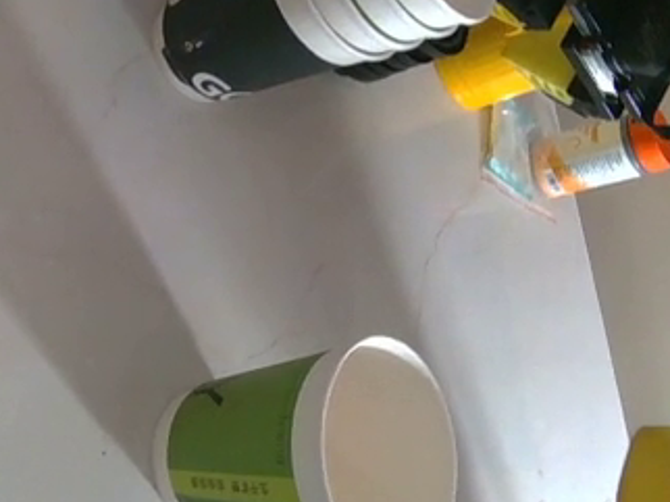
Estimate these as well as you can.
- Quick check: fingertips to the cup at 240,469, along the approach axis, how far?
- It's 6.6 inches.
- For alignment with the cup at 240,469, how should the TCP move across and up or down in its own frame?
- Go 0.3 inches to the right and 6.8 inches down.
